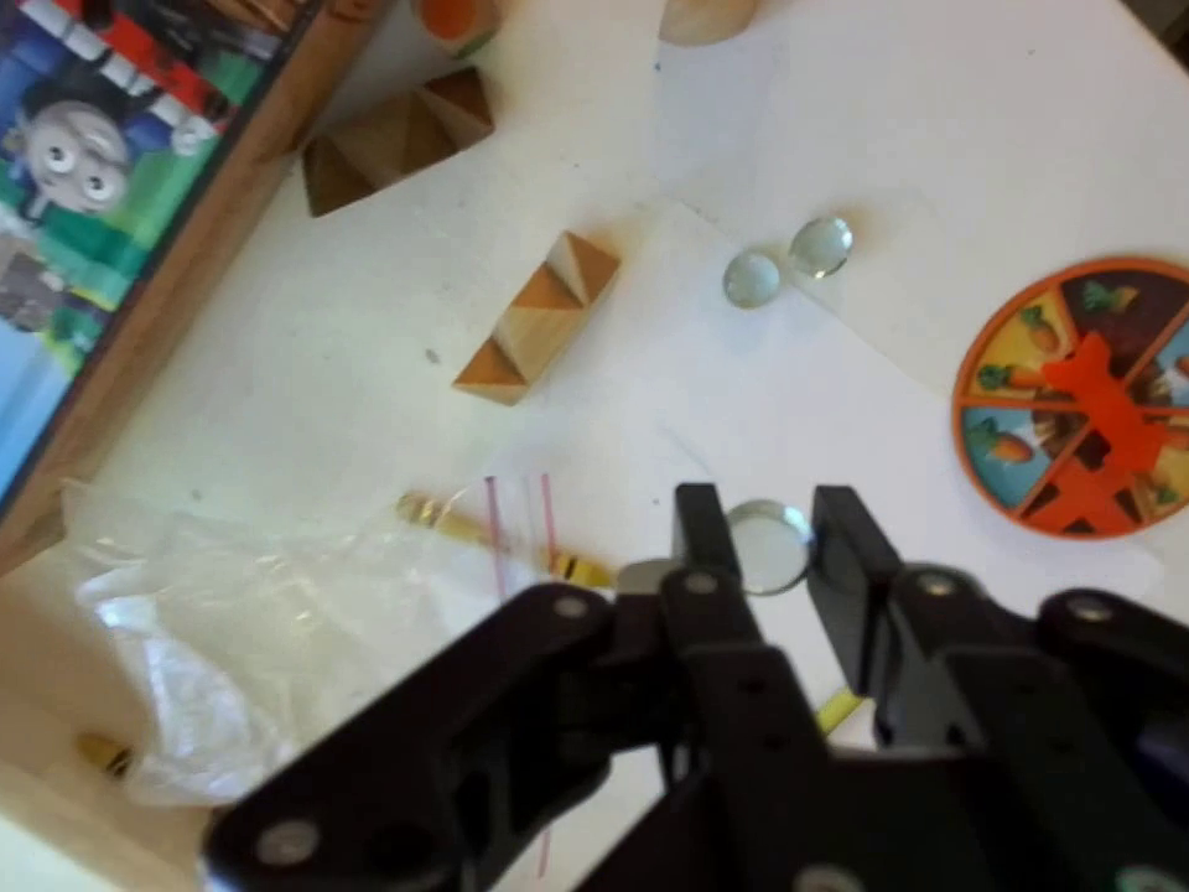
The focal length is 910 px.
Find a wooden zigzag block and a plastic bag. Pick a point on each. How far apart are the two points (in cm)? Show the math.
Wooden zigzag block: at (543, 320), depth ≈ 28.5 cm
Plastic bag: at (268, 627), depth ≈ 28.5 cm
Difference across the image ≈ 12.9 cm
Depth difference = 28.5 − 28.5 = 0.0 cm
Total distance = √(difference across the image² + depth difference²) = √(12.9² + 0.0²) = 12.9 cm
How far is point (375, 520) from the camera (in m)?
0.33
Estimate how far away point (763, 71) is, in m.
0.28
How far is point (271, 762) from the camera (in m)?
0.28
